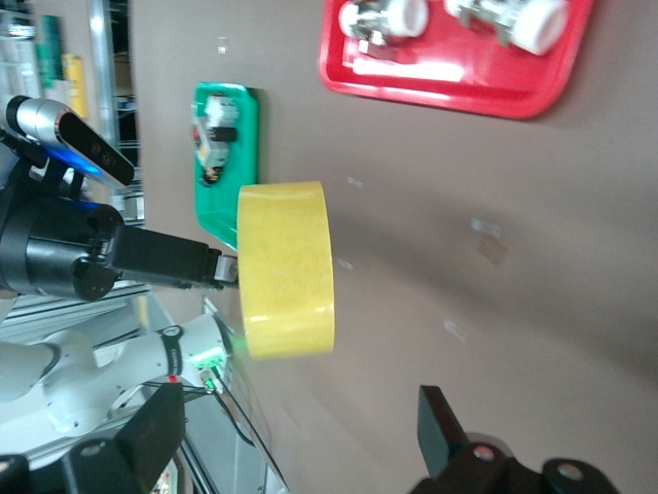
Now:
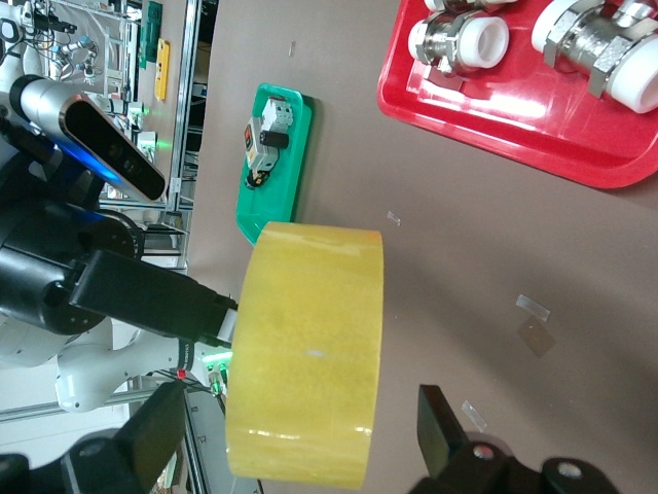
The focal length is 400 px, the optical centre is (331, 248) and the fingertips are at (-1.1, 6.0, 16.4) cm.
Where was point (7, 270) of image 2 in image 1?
[37, 256]
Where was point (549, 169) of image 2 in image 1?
[477, 111]
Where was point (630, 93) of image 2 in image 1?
[528, 40]
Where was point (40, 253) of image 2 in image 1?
[62, 238]
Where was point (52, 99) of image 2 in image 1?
[47, 113]
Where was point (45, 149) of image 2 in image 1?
[41, 156]
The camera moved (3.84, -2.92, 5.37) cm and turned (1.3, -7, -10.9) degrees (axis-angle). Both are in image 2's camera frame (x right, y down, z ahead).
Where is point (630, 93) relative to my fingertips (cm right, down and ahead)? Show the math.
Same point in image 1: (528, 40)
Lens distortion: small, but the point shifts too little to triangulate reliably
Depth by eye ≈ 25.0 cm
Right of the camera ≈ 19.0 cm
Down from the camera ≈ -9.9 cm
From the fingertips = (right, down, depth) - fingertips = (19.0, -9.9, 25.0) - (-1.1, 6.0, 16.4) = (20.1, -15.9, 8.6) cm
Would the fingertips close on that exact spot? no
